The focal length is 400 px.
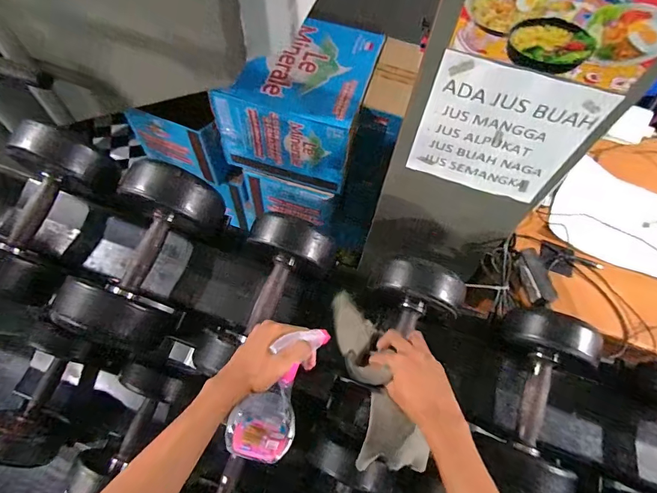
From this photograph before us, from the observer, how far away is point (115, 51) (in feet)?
3.322

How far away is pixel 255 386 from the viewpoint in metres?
0.463

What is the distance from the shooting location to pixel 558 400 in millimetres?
612

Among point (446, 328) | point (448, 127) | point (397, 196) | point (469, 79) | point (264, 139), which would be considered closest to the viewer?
point (469, 79)

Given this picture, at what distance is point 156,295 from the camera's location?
0.657m

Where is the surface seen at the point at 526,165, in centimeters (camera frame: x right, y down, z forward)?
(29.1, -12.0, 58.6)

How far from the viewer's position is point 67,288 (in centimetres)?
54.3

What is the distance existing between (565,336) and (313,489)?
523 mm

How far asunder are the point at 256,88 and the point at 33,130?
0.460 meters

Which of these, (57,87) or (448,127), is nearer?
(448,127)

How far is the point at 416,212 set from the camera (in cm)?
80.0

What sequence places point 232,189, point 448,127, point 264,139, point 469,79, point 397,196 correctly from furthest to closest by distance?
point 232,189
point 264,139
point 397,196
point 448,127
point 469,79

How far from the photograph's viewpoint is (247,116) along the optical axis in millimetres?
956

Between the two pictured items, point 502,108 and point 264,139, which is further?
point 264,139

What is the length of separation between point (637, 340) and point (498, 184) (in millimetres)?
409

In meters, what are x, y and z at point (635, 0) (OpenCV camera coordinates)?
(0.290, -0.232, 0.376)

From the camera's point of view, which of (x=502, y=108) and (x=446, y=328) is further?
(x=446, y=328)

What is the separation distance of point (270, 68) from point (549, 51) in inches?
26.67

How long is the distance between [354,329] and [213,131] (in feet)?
2.486

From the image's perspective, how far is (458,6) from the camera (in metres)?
0.435

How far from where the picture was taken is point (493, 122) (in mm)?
540

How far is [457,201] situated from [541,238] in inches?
7.99

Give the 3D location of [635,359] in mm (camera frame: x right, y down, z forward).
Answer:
(474, 174, 615)
